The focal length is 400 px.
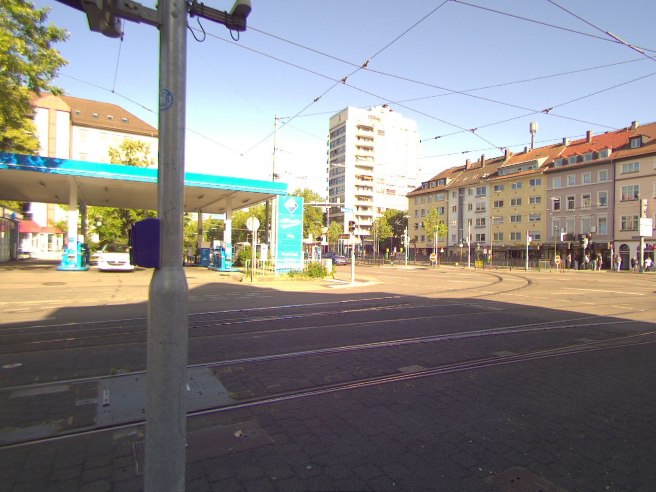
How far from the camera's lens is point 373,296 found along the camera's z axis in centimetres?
1188

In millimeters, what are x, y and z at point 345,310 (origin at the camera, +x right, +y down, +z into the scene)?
(384, 1363, 8771)

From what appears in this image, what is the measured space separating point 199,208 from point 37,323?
91.6 ft

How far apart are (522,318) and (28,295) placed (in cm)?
1363

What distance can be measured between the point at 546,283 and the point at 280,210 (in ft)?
41.2

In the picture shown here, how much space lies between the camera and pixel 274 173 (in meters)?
32.7

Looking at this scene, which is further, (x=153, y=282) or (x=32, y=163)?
(x=32, y=163)

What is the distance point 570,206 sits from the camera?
58.5 m

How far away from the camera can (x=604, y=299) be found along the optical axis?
11.6m

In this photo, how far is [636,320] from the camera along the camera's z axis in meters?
7.98

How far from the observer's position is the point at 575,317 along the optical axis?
835cm

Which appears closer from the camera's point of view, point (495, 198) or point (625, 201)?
point (625, 201)

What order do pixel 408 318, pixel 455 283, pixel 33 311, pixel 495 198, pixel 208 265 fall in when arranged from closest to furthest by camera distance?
1. pixel 408 318
2. pixel 33 311
3. pixel 455 283
4. pixel 208 265
5. pixel 495 198

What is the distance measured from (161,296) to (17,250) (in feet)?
117

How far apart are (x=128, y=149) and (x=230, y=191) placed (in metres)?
35.3

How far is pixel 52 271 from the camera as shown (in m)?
18.7

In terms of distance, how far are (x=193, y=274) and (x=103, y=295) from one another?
681 cm

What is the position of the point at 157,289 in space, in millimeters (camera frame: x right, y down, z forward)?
(-5891, 1445, 14239)

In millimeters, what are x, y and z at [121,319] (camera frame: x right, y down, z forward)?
(-3798, 1299, 7609)

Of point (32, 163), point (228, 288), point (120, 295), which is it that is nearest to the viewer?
point (120, 295)

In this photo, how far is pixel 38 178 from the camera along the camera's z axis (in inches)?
871

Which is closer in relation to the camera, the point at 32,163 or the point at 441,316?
the point at 441,316

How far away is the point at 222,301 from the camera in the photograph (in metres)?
10.5
